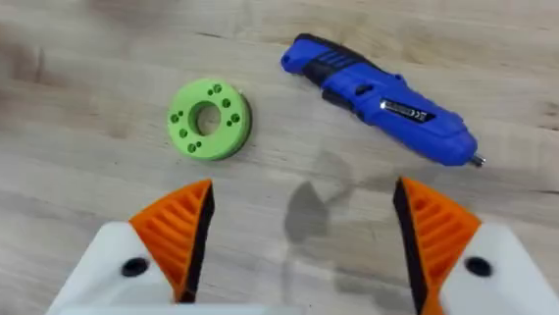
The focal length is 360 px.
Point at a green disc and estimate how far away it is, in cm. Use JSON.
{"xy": [205, 92], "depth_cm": 38.5}
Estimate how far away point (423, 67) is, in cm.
36.9
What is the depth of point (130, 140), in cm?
41.9
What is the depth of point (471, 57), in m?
0.361
